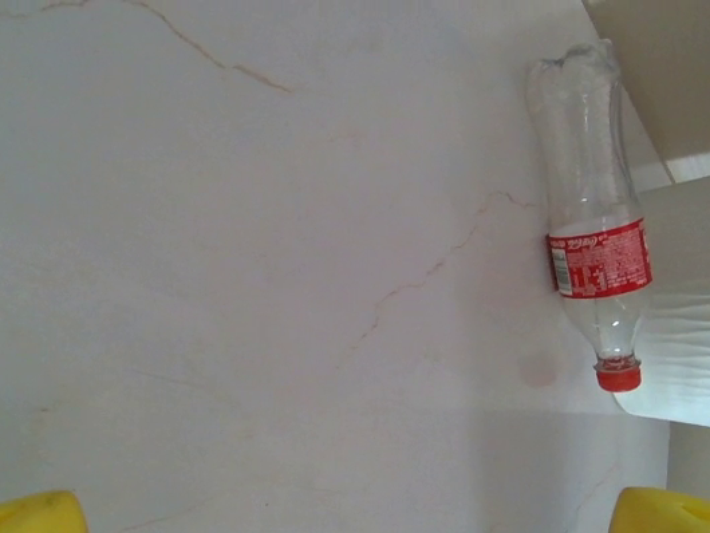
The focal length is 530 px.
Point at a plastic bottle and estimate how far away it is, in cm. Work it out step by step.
Position in the image: (598, 247)
Opposite edges: (567, 53), (621, 391)
Size in pixels = sqrt((621 - 567)^2 + (391 - 53)^2) = 342 px
Actual size: about 23.0 cm
Distance = focal length * actual size / size in pixels = 530 * 23.0 / 342 = 35.6 cm
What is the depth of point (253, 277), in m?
0.198
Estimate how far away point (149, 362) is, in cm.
16.9
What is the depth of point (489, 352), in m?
0.321
